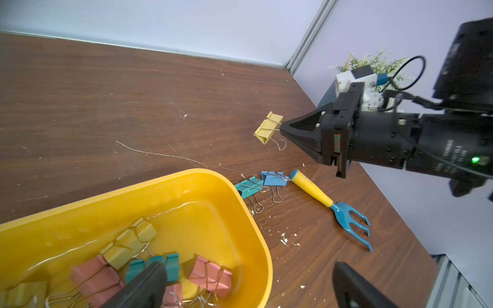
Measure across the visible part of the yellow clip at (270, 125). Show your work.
True size ~ 5.4 cm
Edges: (260, 140), (278, 115)
Size in pixels = sqrt((278 - 260)**2 + (140 - 115)**2) = 31 px
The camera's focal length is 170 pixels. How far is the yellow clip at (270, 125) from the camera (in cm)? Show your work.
Distance from the camera = focal length * true size / size in pixels = 170 * 5.4 / 31 = 29.6 cm
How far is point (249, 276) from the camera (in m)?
0.214
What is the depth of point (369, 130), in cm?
18.7
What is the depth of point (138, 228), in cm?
20.5
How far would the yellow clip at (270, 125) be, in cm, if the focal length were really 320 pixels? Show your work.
Distance from the camera = focal length * true size / size in pixels = 320 * 5.4 / 31 = 55.7 cm
